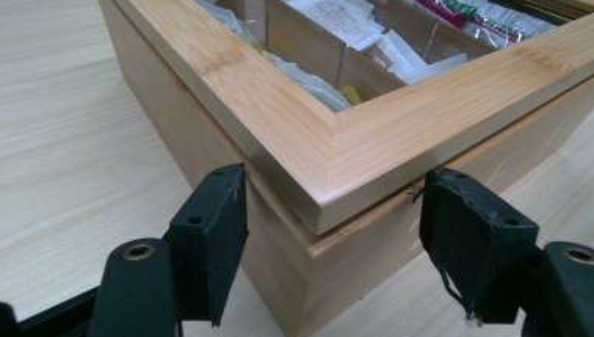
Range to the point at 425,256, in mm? 172 millimeters.
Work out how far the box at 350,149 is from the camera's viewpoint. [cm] 7.9 centimeters.
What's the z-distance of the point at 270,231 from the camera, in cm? 9.3 centimeters.
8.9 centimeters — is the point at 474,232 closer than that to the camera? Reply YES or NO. YES.
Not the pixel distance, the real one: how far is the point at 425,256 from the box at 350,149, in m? 0.118 meters.
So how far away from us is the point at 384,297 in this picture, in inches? 6.2 inches.
